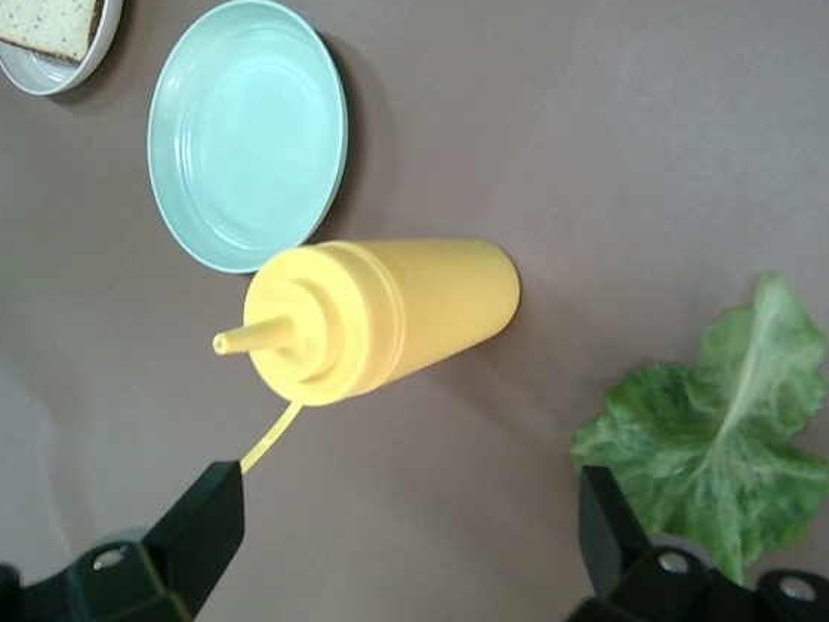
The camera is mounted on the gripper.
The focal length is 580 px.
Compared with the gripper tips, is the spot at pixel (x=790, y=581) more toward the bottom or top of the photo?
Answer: bottom
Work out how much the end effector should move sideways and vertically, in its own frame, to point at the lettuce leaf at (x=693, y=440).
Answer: right: 13.6cm and down: 4.5cm
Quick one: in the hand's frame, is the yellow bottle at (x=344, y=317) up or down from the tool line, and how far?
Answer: up: 3.7cm
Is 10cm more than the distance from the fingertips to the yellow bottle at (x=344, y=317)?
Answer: yep
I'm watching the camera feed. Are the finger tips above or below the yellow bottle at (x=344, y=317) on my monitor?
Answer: below
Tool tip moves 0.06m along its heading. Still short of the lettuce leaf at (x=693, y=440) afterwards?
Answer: yep
